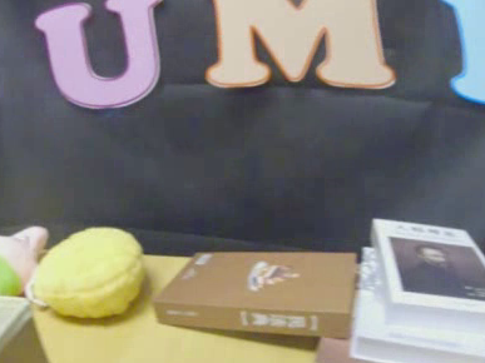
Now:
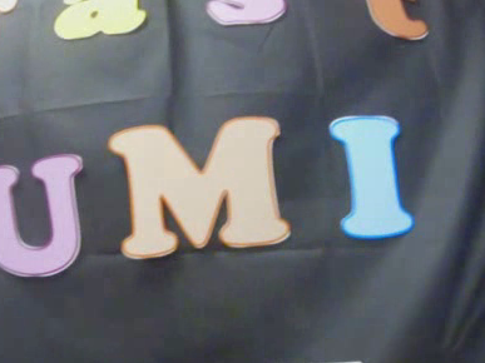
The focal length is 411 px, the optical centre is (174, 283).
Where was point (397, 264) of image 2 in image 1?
out of view
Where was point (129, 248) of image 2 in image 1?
[215, 76]
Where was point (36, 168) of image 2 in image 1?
[111, 2]
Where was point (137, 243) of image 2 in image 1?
[224, 72]
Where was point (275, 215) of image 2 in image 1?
[379, 60]
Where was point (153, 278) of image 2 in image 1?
[241, 110]
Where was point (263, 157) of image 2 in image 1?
[366, 3]
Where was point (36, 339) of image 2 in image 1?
[106, 182]
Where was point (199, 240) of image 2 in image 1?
[294, 74]
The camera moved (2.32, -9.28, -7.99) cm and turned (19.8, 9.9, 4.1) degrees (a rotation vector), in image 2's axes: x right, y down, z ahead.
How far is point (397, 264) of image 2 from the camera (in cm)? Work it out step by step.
In image 1: out of view, so can't triangulate
Estimated depth ≈ 81.5 cm
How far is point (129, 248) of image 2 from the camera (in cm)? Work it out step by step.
In image 1: (215, 76)
Lens distortion: too large to triangulate
Estimated depth ≈ 89.9 cm
